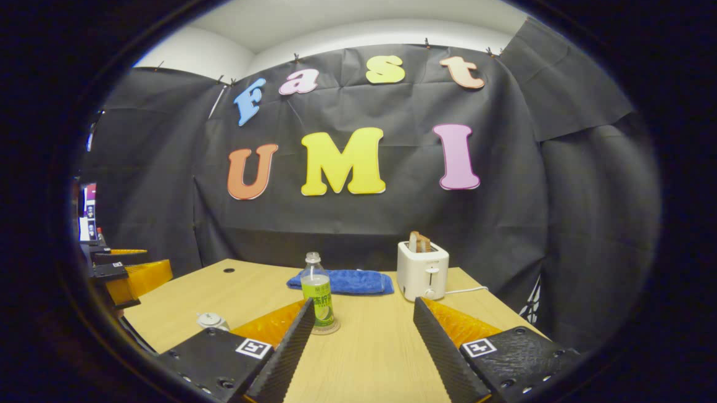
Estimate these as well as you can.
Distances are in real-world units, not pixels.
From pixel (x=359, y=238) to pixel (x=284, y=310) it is 68cm.
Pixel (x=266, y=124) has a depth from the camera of 95cm.
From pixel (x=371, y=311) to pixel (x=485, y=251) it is 54cm.
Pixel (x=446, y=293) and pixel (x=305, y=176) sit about 77cm from each other.
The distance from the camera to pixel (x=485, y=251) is 66cm.
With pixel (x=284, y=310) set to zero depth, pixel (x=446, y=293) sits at 40cm.
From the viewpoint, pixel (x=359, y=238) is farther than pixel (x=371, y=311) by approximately 32cm.
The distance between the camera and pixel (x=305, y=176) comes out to 86cm.
